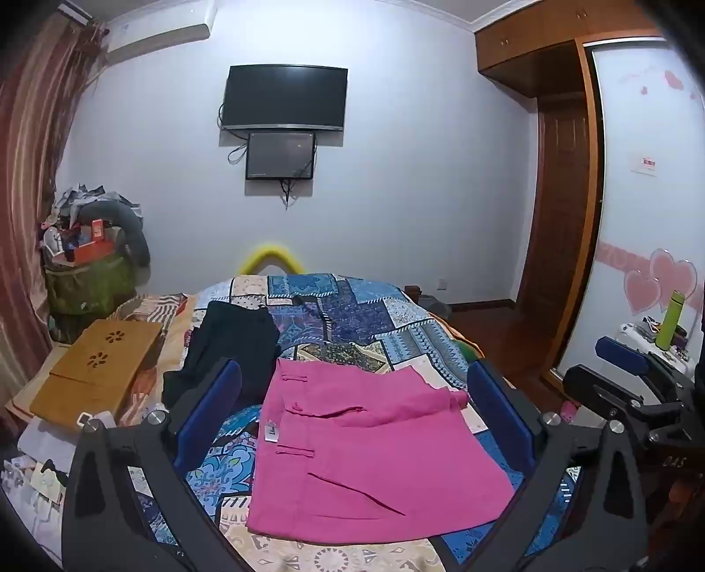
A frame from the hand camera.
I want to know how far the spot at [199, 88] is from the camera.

roughly 115.8 centimetres

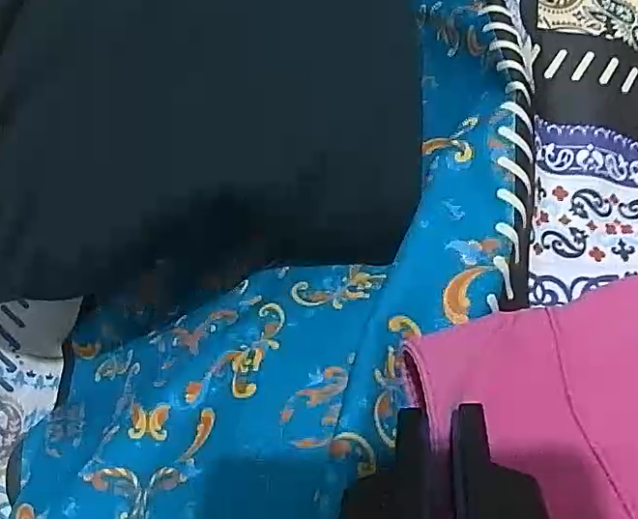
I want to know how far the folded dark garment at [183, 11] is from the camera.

roughly 19.4 centimetres

